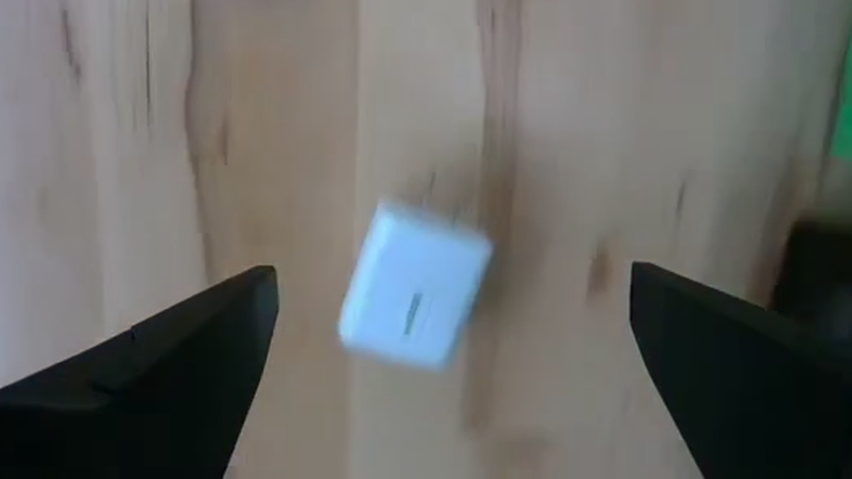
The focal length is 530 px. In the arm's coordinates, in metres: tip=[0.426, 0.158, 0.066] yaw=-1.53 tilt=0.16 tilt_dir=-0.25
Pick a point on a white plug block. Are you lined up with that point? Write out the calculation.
White plug block: at (426, 254)
Spot straight below the gripper: (433, 223)
Error right in the picture: about -0.002 m
Error up in the picture: about -0.010 m
Picture right, in the arm's axes = (cos(yaw), sin(yaw)) = (cos(-1.53), sin(-1.53)) = (0.041, -0.999)
Picture up, in the arm's axes = (-sin(yaw), cos(yaw)) = (0.999, 0.041)
Move = error right * picture right + error up * picture up = -0.002 * (0.041, -0.999) + (-0.010) * (0.999, 0.041) = (-0.010, 0.002) m
Target = tip + move = (0.426, 0.158) + (-0.010, 0.002) = (0.416, 0.160) m
Length of the move = sqrt((-0.010)^2 + 0.002^2) = 0.010 m
Lined up (within 0.02 m)? 0.010 < 0.02, so yes
